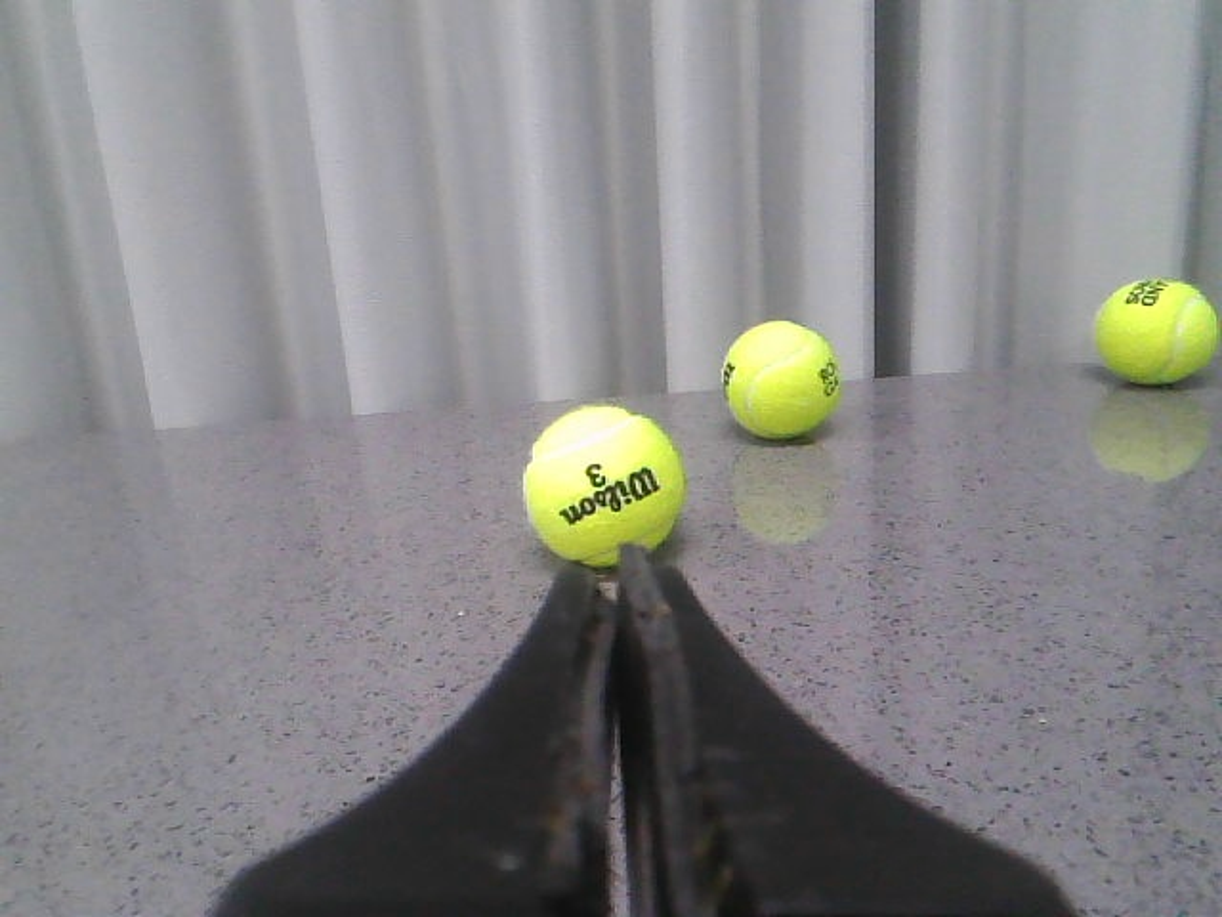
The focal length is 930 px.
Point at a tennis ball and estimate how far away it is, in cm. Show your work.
Pixel: (604, 482)
Edge pixels: (530, 462), (678, 511)
Apparent span = √((678 − 530)² + (511 − 462)²) = 156 px
Physical span ≈ 6.5 cm
Depth = focal length × physical span ÷ apparent span = 930 × 6.5 ÷ 156 = 38.8 cm
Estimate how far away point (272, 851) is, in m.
0.250
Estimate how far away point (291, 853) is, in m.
0.060
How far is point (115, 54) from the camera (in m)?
0.602
